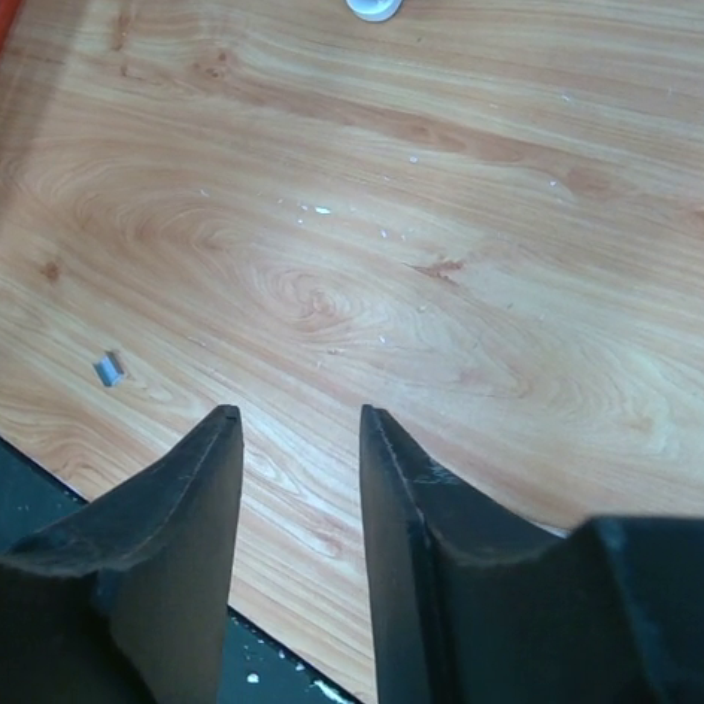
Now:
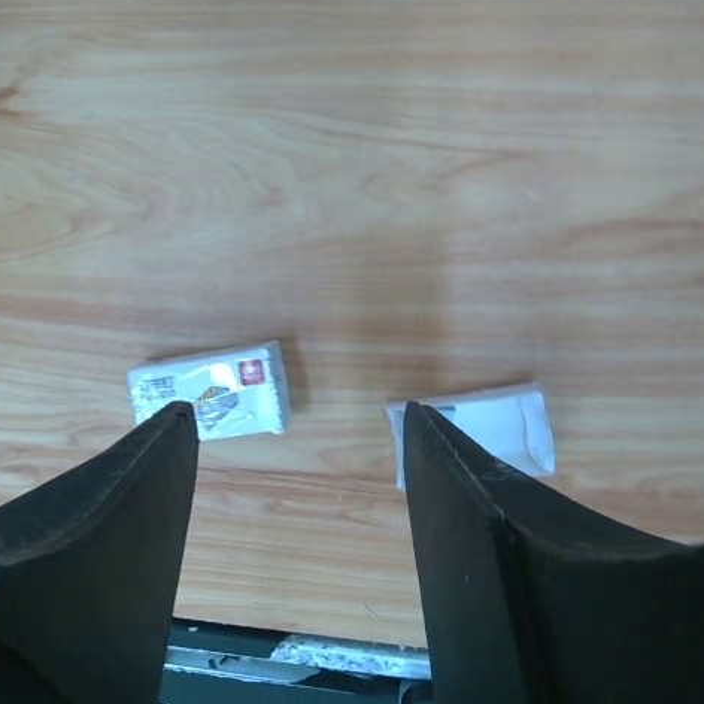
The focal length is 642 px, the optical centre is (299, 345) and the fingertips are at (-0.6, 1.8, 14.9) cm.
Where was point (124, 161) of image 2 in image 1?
[523, 348]
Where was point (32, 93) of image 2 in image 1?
[472, 273]
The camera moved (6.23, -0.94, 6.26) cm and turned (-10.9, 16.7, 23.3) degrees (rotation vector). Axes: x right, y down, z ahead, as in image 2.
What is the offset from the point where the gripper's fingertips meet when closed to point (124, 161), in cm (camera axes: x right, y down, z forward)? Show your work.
In image 1: (523, 348)
Lens distortion: small
Without the rotation = (523, 348) rotated by (10.9, -16.7, -23.3) degrees = (294, 180)
Disparity in x = 294 - 124 = 170 px
Pixels from centre = 294 - 299 = -5 px
Depth = (focal length * move right - pixels from centre * move ahead) / disparity = (642 * 6.23 - (-5) * 6.26) / 170 = (3999.66 - (-31.3)) / 170 = 4030.96 / 170 = 23.7 cm
Right of the camera = (x - centre x) * depth / focal length = (124 - 299) * 23.7 / 642 = -6.5 cm
Down from the camera = (y - centre y) * depth / focal length = (161 - 345) * 23.7 / 642 = -6.8 cm
Offset = (right, down, depth) - fingertips = (-6.5, -6.8, 23.7) - (-0.6, 1.8, 14.9) = (-5.9, -8.6, 8.8) cm
Between the fingers? no
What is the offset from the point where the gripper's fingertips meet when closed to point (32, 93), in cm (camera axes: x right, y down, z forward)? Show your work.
In image 1: (472, 273)
Lens distortion: small
Without the rotation = (472, 273) rotated by (10.9, -16.7, -23.3) degrees = (221, 124)
Disparity in x = 221 - 32 = 189 px
Pixels from centre = 221 - 299 = -78 px
Depth = (focal length * move right - pixels from centre * move ahead) / disparity = (642 * 6.23 - (-78) * 6.26) / 189 = (3999.66 - (-488.28)) / 189 = 4487.94 / 189 = 23.7 cm
Right of the camera = (x - centre x) * depth / focal length = (32 - 299) * 23.7 / 642 = -9.9 cm
Down from the camera = (y - centre y) * depth / focal length = (93 - 345) * 23.7 / 642 = -9.3 cm
Offset = (right, down, depth) - fingertips = (-9.9, -9.3, 23.7) - (-0.6, 1.8, 14.9) = (-9.3, -11.1, 8.8) cm
Between the fingers? no
